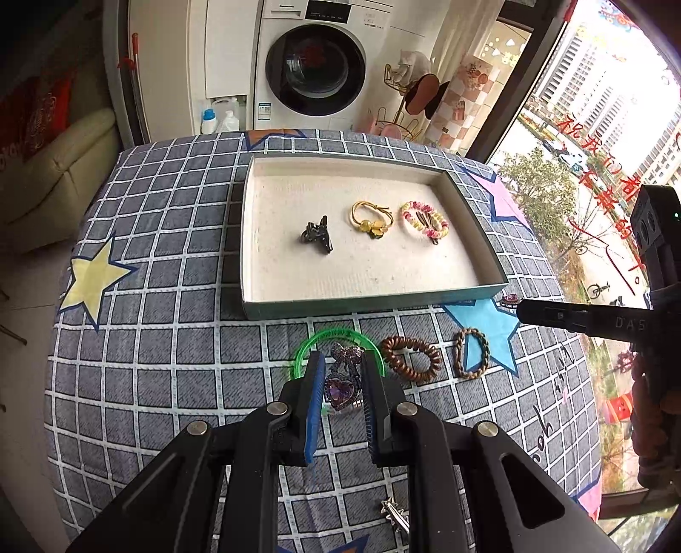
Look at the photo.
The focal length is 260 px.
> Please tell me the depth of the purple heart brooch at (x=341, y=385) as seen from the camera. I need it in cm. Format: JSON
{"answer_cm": 12.3}
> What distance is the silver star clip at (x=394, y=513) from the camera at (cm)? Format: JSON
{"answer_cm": 15.9}
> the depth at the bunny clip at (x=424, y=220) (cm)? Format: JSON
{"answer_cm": 32.7}
